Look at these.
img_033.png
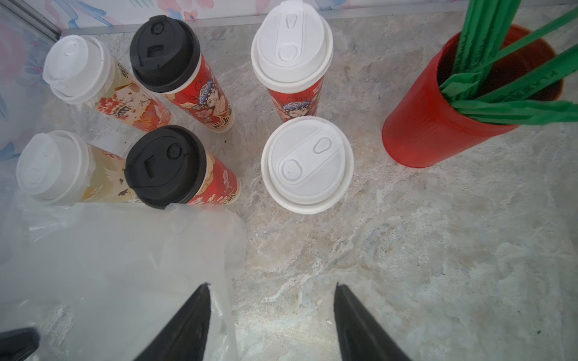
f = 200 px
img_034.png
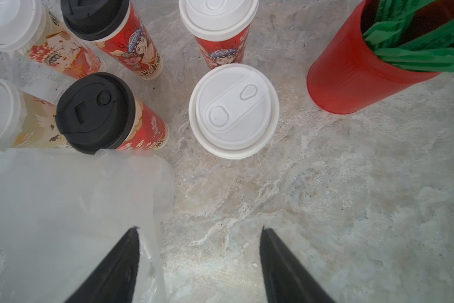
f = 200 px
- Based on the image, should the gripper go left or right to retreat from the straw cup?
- Left.
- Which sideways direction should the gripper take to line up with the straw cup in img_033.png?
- Right.
